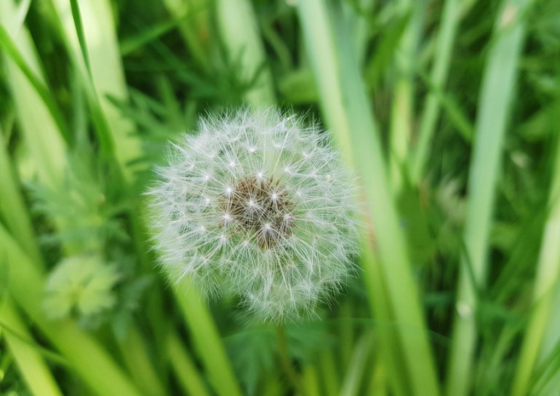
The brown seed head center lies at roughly 15cm from the camera.
